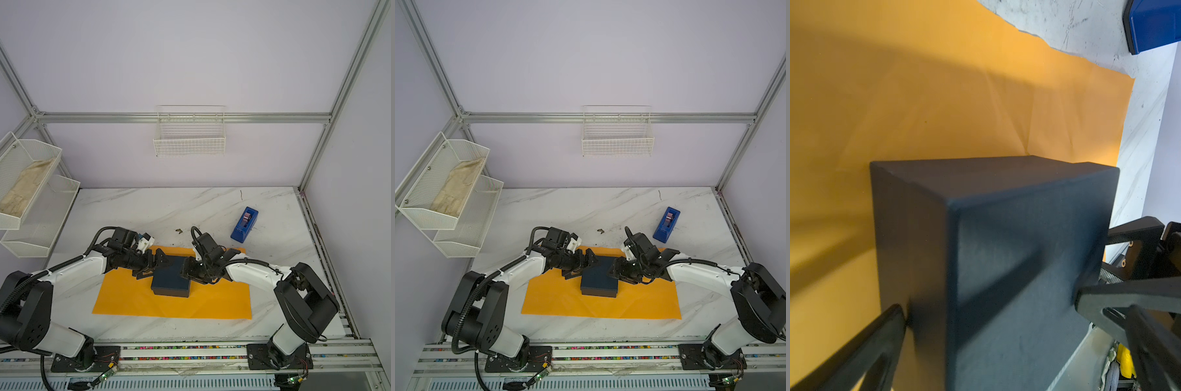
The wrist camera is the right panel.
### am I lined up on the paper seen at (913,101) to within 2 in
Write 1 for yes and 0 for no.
0

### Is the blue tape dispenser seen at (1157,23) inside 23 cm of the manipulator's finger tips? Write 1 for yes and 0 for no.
0

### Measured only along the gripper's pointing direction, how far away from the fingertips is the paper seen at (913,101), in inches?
2.4 in

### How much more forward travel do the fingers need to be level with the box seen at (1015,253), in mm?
7 mm

